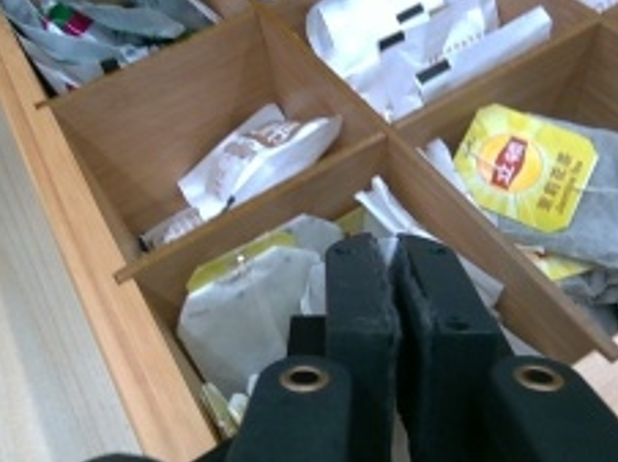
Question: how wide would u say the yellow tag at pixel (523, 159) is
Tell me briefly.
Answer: The yellow tag at pixel (523, 159) measures 1.2 inches across.

